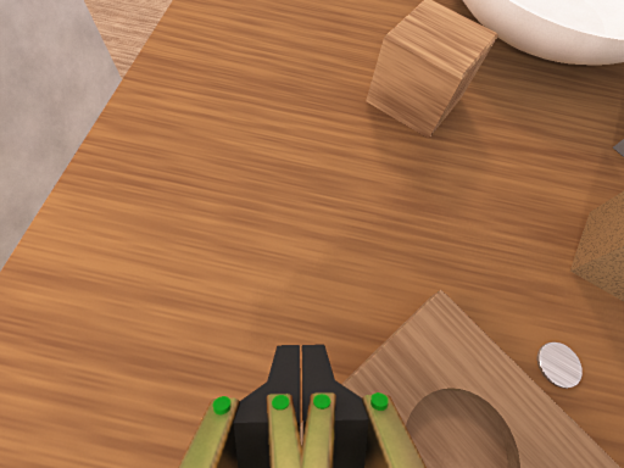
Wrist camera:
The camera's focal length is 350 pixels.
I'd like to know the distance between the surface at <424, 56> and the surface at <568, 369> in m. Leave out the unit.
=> 0.16
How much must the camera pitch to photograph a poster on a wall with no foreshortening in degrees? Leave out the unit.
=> 64
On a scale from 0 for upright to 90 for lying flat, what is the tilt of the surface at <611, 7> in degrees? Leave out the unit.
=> 60
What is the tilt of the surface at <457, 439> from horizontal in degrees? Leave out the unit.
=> 0
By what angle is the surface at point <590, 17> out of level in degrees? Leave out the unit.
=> 0
